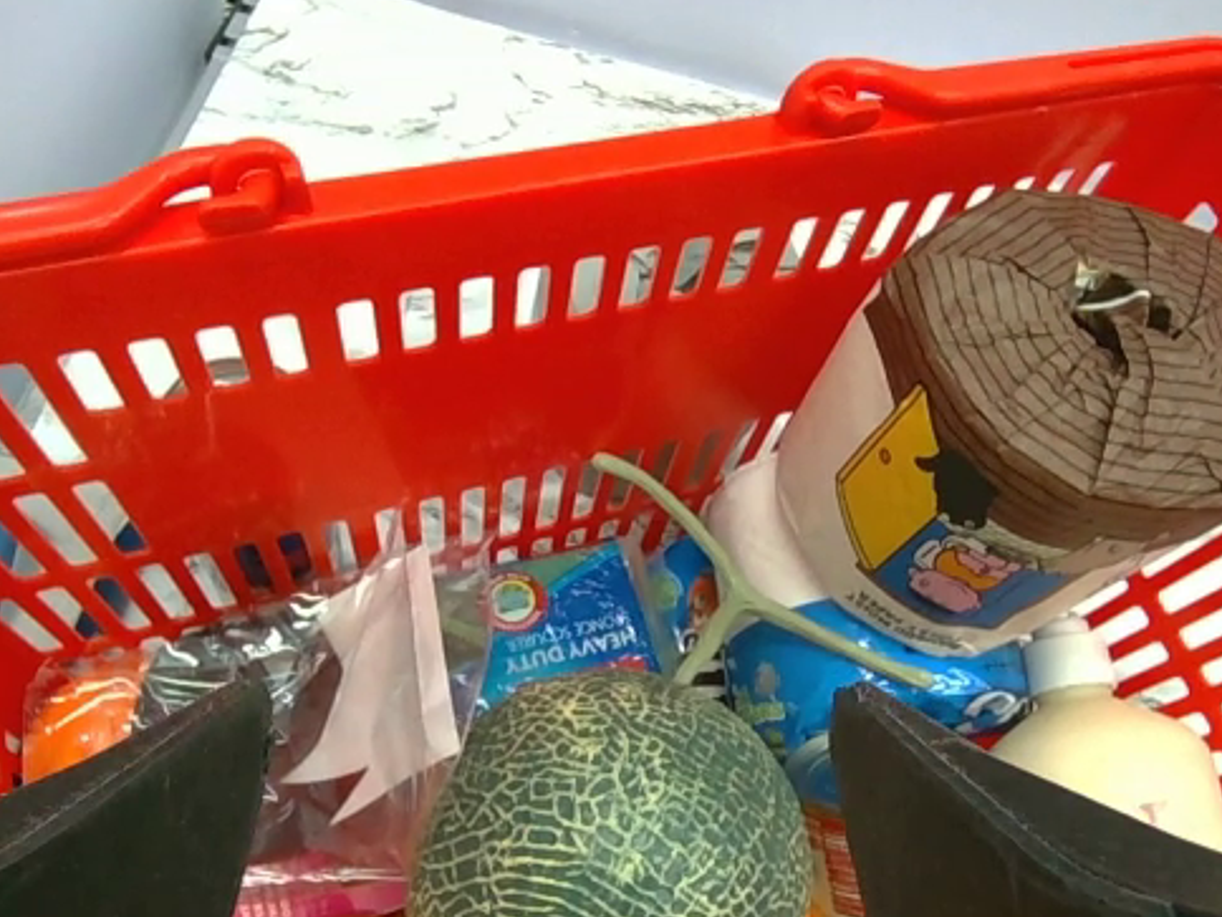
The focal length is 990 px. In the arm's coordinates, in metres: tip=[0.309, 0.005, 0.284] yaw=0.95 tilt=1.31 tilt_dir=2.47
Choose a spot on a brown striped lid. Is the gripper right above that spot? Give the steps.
Brown striped lid: at (1107, 357)
Where the gripper would land: (493, 843)
Gap right in the picture ≈ 0.148 m
Gap up in the picture ≈ 0.112 m
Picture right, in the arm's axes = (cos(yaw), sin(yaw)) = (cos(0.95), sin(0.95)) = (0.582, 0.813)
Picture up, in the arm's axes = (-sin(yaw), cos(yaw)) = (-0.813, 0.582)
Move = gap right × picture right + gap up × picture up = 0.148 × (0.582, 0.813) + 0.112 × (-0.813, 0.582) = (-0.005, 0.186) m
Goal = tip + move = (0.309, 0.005) + (-0.005, 0.186) = (0.304, 0.191) m
Distance to move = √((-0.005)² + 0.186²) = 0.186 m
Lined up (within 0.02 m)? 0.186 ≥ 0.02, so no
